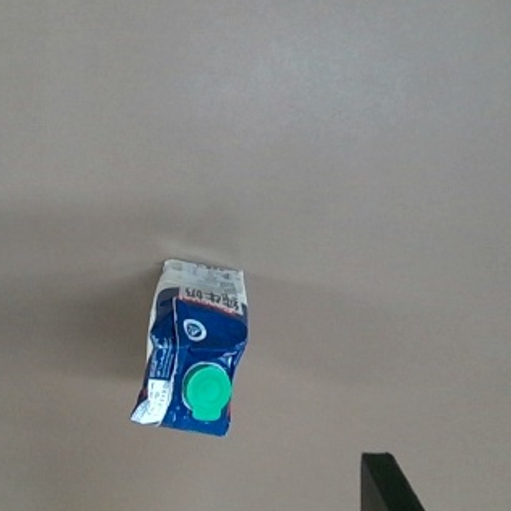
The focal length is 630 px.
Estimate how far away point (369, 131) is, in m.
0.581
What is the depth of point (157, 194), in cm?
58.7
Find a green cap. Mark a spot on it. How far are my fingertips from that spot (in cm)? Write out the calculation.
Where the fingertips would meet: pixel (177, 465), depth ~ 16.4 cm
Green cap: pixel (205, 387), depth ~ 40.9 cm
Forward = object depth - fingertip depth = 40.9 - 16.4 = 24.5 cm
Right of the fingertips ~ 0.3 cm
Down from the fingertips ~ 3.8 cm
Total distance = sqrt(forward**2 + right**2 + down**2) = sqrt(24.5**2 + 0.3**2 + 3.8**2) = 24.8 cm
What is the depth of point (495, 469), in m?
0.641
